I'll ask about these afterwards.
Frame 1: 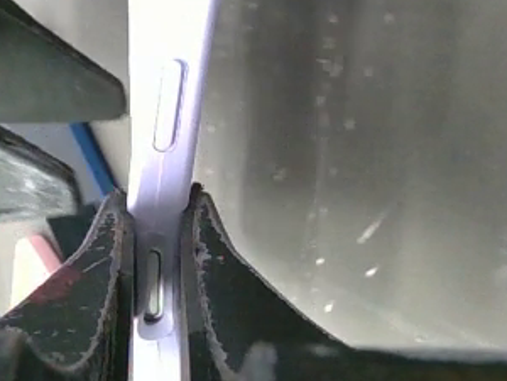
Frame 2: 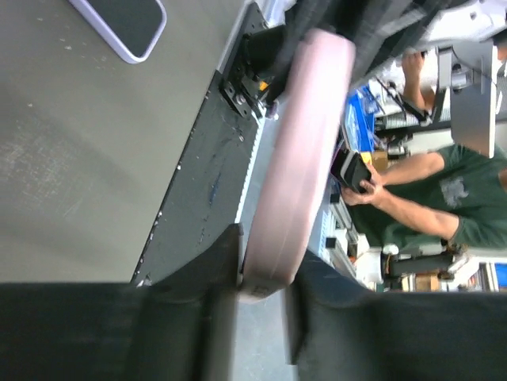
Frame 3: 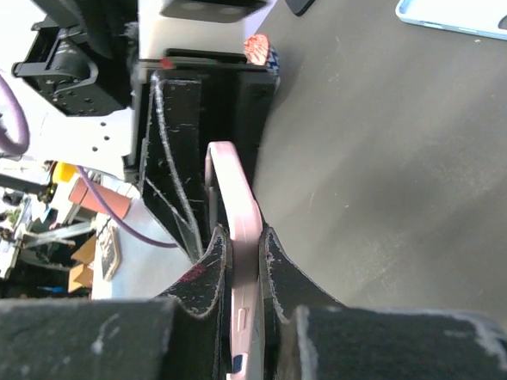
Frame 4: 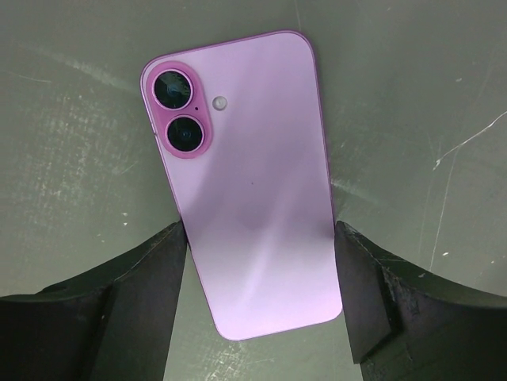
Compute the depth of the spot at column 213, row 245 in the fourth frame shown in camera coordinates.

~148 mm.

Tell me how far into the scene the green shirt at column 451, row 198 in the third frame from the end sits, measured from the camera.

~1051 mm.

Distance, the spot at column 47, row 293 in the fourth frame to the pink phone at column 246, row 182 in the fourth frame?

~86 mm.

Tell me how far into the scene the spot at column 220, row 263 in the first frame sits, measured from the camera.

~102 mm.

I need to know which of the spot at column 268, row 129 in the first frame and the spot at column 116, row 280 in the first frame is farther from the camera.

The spot at column 268, row 129 in the first frame.

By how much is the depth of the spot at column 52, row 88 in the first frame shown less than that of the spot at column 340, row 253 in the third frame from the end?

564 mm.

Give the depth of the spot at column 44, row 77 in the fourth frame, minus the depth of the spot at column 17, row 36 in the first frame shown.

-94 mm.

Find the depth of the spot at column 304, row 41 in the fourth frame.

~121 mm.

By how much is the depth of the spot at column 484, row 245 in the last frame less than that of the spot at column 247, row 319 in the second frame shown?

254 mm.

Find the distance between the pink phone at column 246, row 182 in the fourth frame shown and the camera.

~138 mm.

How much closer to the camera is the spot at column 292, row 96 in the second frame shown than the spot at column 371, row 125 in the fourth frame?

63 mm.

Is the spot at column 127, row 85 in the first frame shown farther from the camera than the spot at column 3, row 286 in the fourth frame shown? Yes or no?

Yes.

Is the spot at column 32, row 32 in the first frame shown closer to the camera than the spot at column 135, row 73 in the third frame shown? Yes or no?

No.

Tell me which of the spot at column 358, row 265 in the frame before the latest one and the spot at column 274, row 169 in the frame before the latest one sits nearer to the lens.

The spot at column 358, row 265 in the frame before the latest one.

